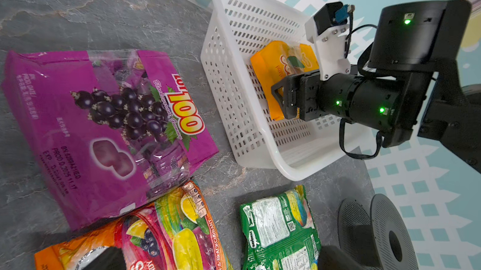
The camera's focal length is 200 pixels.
Is the green candy bag located at (279, 229) supposed to come closer to the camera or go farther from the camera to get to the purple candy bag located at (104, 110)?
closer

Is the purple candy bag located at (104, 110) too wide for fingers limited to a 30 centimetres opening?
no

I need the purple candy bag located at (104, 110) at the white basket located at (291, 143). Do I move it left or right in the picture?
right

Which way does the white basket located at (291, 143) have to go in the picture to reach the green candy bag located at (279, 229)? Up or down?
down

To get the white basket located at (291, 143) over to the purple candy bag located at (104, 110), would it have to move closer to the camera or farther from the camera?
closer

On screen, must the green candy bag located at (279, 229) move down or up to reach the purple candy bag located at (104, 110)?
up

From the camera's view, to reach the purple candy bag located at (104, 110), which way must the green candy bag located at (279, 229) travel horizontally?
left

